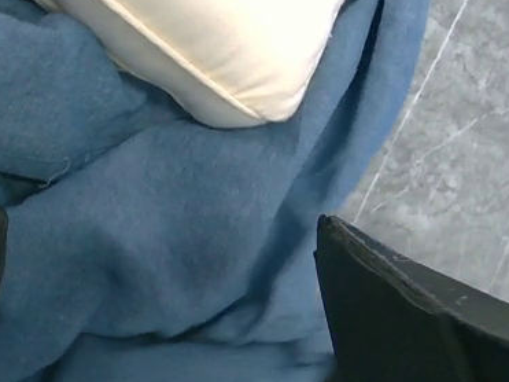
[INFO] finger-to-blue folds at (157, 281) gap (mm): 71
